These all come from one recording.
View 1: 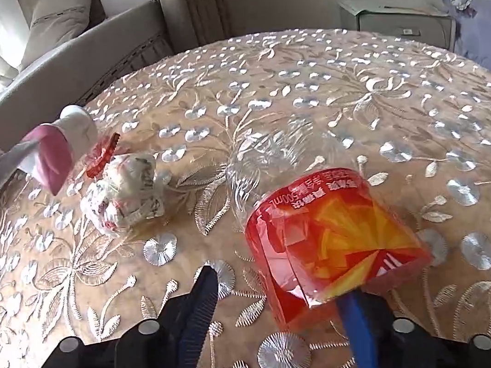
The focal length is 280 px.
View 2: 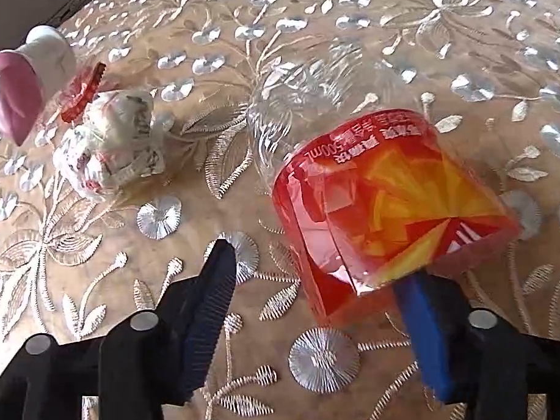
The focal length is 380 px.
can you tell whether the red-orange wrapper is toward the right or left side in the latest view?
Right.
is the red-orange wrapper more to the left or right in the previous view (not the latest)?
Right.
